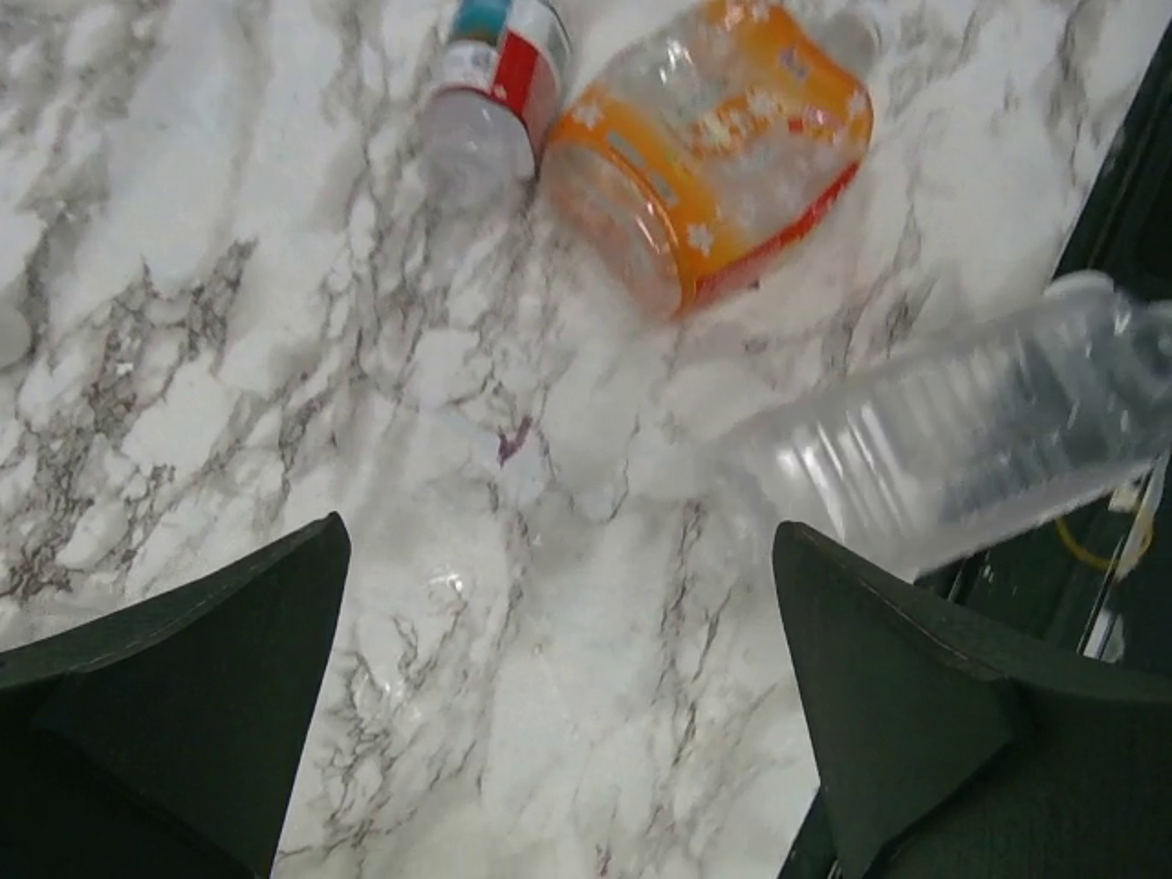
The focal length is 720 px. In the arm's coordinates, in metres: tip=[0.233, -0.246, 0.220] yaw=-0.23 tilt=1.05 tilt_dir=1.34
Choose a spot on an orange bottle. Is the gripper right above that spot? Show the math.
Orange bottle: pixel (718, 136)
Going straight down, the gripper lands at: (578, 561)
Offset right in the picture ≈ 0.066 m
Offset up in the picture ≈ 0.195 m
Picture right, in the arm's axes = (cos(yaw), sin(yaw)) = (cos(-0.23), sin(-0.23)) = (0.974, -0.228)
Picture up, in the arm's axes = (-sin(yaw), cos(yaw)) = (0.228, 0.974)
Move = offset right × picture right + offset up × picture up = 0.066 × (0.974, -0.228) + 0.195 × (0.228, 0.974) = (0.109, 0.175) m
Target = tip + move = (0.233, -0.246) + (0.109, 0.175) = (0.342, -0.071) m
Distance to move = √(0.109² + 0.175²) = 0.206 m
Lined up (within 0.02 m)? 0.206 ≥ 0.02, so no
